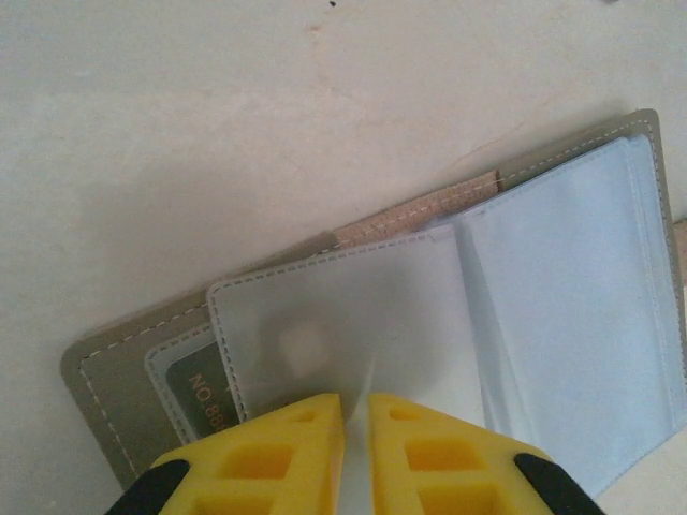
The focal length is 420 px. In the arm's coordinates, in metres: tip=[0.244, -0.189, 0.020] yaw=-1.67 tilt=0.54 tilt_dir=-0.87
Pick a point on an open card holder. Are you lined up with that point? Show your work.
Open card holder: pixel (580, 279)
Where the gripper would land: (347, 410)
Offset right in the image ≈ 0.067 m
Offset up in the image ≈ 0.026 m
Image right, in the arm's axes = (cos(yaw), sin(yaw)) = (cos(-1.67), sin(-1.67)) = (-0.099, -0.995)
Image up, in the arm's axes = (-sin(yaw), cos(yaw)) = (0.995, -0.099)
Move = offset right × image right + offset up × image up = 0.067 × (-0.099, -0.995) + 0.026 × (0.995, -0.099) = (0.019, -0.069) m
New position = tip + move = (0.244, -0.189) + (0.019, -0.069) = (0.263, -0.258) m
Length of the move = √(0.019² + (-0.069)²) = 0.072 m
Lined up (within 0.02 m)? 0.072 ≥ 0.02, so no
